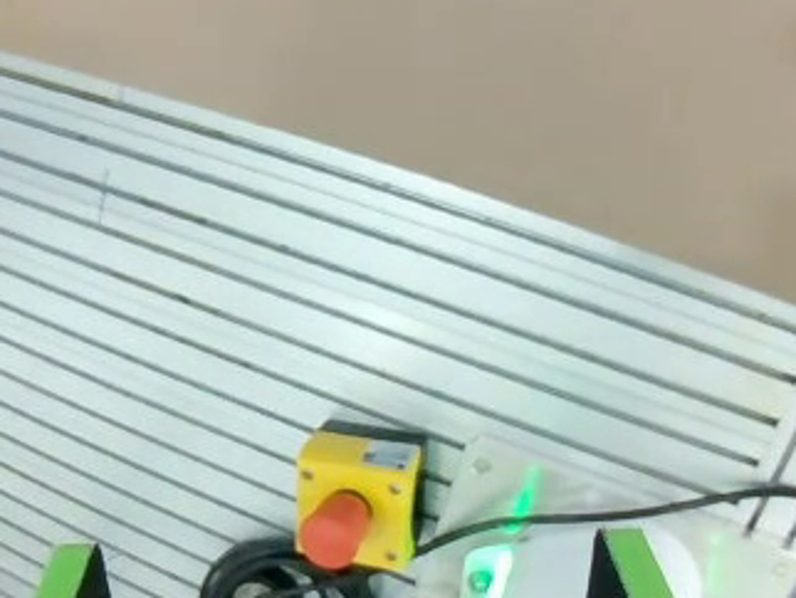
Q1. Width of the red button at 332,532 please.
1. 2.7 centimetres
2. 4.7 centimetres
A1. 2. 4.7 centimetres

